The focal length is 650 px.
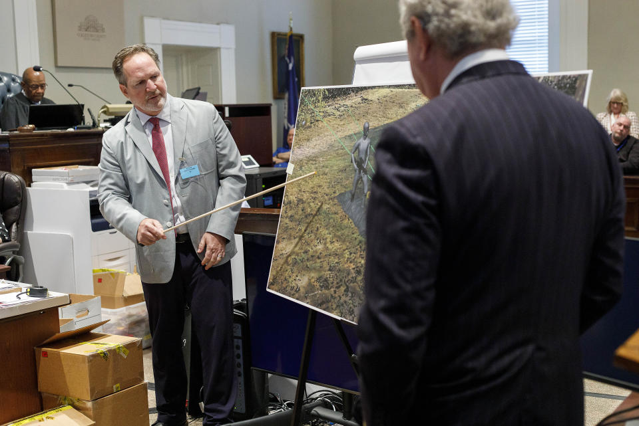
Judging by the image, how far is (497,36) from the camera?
97 cm

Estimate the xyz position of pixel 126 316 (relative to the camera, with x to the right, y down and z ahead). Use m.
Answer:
(-1.12, 0.60, 3.76)

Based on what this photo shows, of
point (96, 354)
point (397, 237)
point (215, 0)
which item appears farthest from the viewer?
point (215, 0)

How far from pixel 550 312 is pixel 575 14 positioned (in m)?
8.35

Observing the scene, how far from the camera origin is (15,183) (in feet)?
13.1

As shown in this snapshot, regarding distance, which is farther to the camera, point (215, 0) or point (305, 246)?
point (215, 0)

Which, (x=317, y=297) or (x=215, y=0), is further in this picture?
(x=215, y=0)

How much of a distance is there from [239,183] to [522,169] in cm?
171

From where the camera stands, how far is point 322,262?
1831 mm

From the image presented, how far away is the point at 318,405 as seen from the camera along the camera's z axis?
2721mm

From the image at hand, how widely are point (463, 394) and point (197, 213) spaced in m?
1.66

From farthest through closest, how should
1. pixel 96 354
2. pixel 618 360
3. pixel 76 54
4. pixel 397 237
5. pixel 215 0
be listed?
pixel 215 0 → pixel 76 54 → pixel 96 354 → pixel 618 360 → pixel 397 237

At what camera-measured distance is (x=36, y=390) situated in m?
2.40

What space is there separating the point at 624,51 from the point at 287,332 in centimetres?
705

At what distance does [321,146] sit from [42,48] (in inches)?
226

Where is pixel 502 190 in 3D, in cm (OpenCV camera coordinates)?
(26, -3, 92)

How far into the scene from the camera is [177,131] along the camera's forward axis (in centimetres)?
247

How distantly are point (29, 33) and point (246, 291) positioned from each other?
5111 millimetres

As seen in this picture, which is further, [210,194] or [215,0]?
[215,0]

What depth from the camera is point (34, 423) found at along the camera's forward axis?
2.20 metres

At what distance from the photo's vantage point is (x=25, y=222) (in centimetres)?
409

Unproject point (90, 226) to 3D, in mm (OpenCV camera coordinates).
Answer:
(-1345, 82, 3820)

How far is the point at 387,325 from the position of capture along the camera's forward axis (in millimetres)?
927
